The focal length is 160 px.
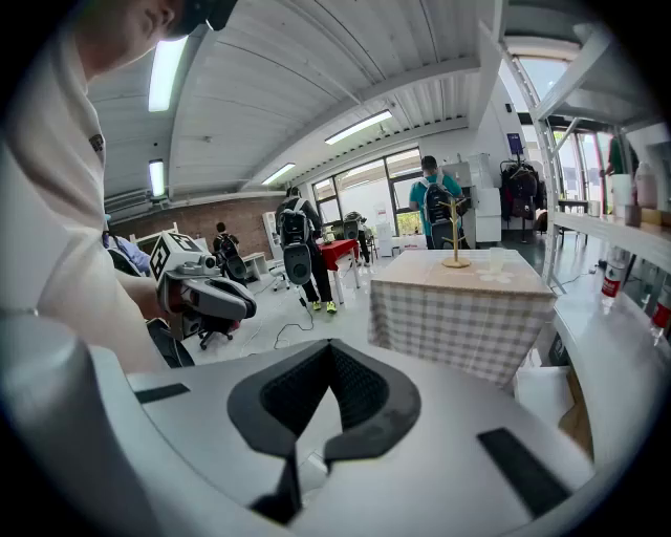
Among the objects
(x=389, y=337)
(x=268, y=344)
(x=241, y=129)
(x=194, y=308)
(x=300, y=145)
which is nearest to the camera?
(x=194, y=308)

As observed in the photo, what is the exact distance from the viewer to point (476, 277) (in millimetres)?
565

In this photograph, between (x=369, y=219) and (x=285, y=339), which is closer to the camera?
(x=285, y=339)

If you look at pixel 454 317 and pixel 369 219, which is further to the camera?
pixel 369 219

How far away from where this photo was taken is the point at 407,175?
3446 mm

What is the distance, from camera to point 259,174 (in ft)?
10.867

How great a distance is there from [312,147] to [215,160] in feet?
6.840

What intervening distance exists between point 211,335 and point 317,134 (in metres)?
3.938

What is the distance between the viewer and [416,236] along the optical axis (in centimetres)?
360.1

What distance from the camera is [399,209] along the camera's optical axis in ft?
12.658

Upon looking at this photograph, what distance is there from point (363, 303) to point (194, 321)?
2.002 metres

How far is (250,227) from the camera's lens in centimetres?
442.1

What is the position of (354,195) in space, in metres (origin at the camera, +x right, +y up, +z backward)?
(0.619, 2.032, -4.370)

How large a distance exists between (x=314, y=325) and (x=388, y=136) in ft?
13.809

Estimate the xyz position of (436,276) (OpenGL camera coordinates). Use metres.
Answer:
(0.492, -0.052, -0.679)

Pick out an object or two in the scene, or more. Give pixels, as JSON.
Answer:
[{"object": "clear cup", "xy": [495, 260]}]

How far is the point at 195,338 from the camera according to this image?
1.804 meters

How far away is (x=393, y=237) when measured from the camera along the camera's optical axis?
156.99 inches
